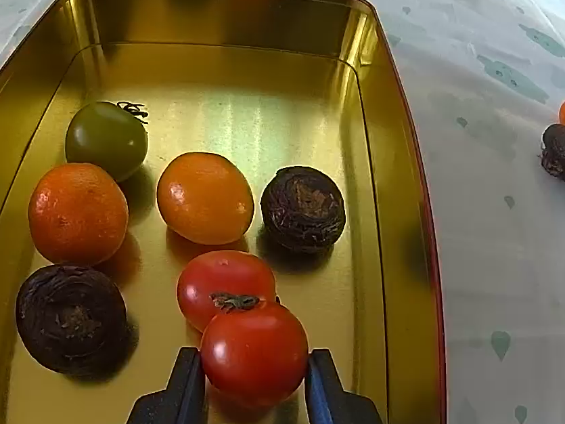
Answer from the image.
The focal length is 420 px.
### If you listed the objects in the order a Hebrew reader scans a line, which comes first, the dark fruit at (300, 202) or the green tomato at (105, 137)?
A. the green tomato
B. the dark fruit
B

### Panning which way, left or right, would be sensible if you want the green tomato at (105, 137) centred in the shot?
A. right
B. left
B

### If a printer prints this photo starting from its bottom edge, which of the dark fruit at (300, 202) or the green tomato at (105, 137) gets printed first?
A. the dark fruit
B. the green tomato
A

